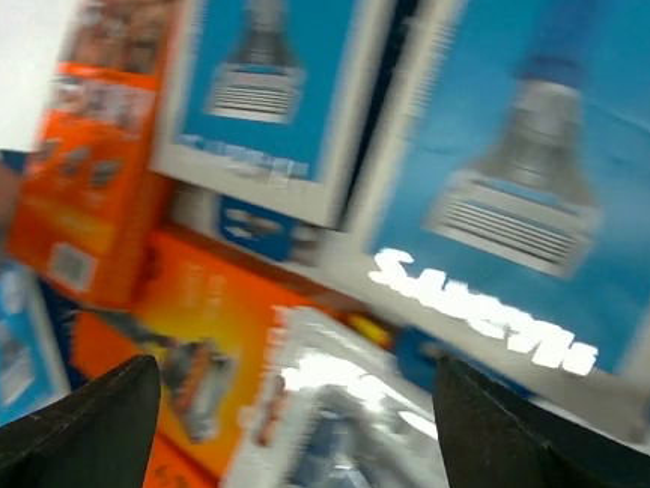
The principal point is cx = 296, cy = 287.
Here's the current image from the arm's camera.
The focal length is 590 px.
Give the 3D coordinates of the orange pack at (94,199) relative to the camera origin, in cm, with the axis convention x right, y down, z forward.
(-10.2, -4.4, 29.8)
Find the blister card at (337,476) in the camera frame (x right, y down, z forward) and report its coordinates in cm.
(1.6, 7.2, 22.5)
